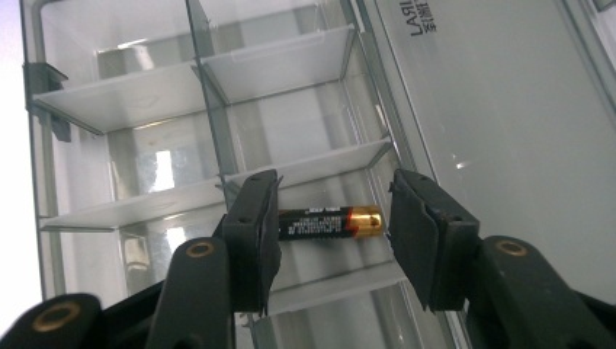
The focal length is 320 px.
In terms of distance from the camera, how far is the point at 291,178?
13.7cm

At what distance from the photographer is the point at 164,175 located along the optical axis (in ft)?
0.510

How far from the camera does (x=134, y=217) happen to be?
0.450 ft

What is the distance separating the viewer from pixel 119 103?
0.135 m

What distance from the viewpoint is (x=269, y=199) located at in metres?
0.078

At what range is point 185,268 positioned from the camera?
5.2 centimetres

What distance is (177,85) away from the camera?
5.24 inches

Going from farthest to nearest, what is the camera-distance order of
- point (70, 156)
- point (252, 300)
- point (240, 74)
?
point (70, 156)
point (240, 74)
point (252, 300)

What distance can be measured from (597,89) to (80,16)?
0.916ft

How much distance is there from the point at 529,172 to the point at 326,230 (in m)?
0.105

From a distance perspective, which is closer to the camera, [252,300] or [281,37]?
[252,300]

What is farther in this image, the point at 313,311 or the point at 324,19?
the point at 324,19

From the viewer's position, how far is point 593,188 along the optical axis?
6.05 inches

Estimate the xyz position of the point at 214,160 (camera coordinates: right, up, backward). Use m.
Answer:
(-0.046, 0.007, -0.157)

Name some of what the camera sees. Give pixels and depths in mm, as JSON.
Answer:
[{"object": "battery", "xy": [330, 221], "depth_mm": 142}]

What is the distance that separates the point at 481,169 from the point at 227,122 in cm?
12.7

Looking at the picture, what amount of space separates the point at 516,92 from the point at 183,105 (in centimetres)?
16.8

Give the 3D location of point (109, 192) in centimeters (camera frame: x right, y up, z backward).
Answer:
(-9.7, -0.9, -15.4)
